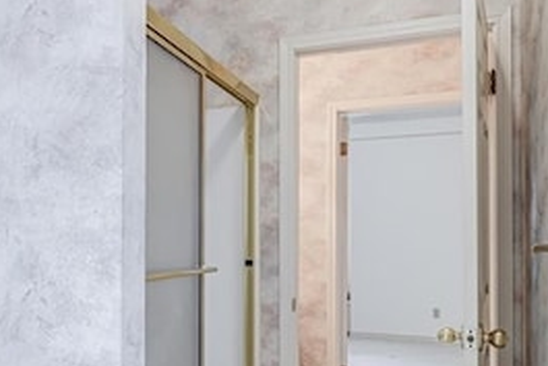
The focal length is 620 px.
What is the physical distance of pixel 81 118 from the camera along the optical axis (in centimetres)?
119

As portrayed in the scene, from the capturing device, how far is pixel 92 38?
1.20 metres

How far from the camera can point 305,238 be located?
4700 millimetres

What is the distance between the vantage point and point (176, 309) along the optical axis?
202cm

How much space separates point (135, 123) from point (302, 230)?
356 centimetres

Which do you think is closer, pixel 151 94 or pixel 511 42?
pixel 151 94

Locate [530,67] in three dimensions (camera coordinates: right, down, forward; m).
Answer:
(0.91, -0.41, 2.62)

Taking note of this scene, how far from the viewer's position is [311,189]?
4689 millimetres

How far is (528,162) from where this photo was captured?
104 inches

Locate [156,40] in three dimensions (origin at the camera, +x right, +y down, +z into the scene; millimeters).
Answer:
(-353, -415, 1837)

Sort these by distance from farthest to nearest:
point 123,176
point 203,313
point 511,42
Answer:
point 511,42 > point 203,313 > point 123,176

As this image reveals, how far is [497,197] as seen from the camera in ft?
8.59

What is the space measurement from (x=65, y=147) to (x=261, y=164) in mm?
1910

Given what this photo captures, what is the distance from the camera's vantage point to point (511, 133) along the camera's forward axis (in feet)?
9.02

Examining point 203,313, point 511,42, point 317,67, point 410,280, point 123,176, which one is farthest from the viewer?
point 410,280

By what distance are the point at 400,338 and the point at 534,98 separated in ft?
19.0

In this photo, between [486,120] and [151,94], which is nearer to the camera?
[151,94]

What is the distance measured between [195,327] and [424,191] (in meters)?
5.99

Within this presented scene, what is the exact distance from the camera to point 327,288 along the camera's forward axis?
454 cm

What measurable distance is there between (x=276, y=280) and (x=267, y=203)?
371mm

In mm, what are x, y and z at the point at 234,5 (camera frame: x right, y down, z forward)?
(-218, -867, 3204)

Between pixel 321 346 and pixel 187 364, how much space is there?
2.48 meters
